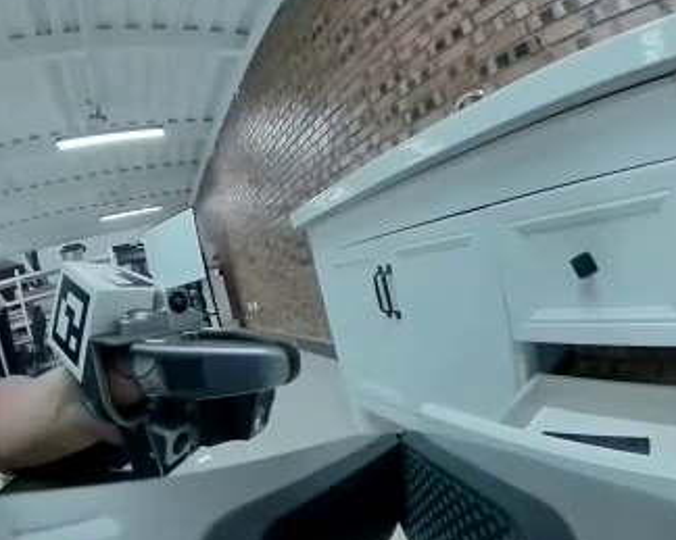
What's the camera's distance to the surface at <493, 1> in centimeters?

71.9

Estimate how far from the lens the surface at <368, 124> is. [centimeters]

133.9

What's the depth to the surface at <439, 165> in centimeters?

50.1

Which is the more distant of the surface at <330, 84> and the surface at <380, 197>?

surface at <330, 84>

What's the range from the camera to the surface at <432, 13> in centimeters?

92.0

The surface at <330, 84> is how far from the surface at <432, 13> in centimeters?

71.1

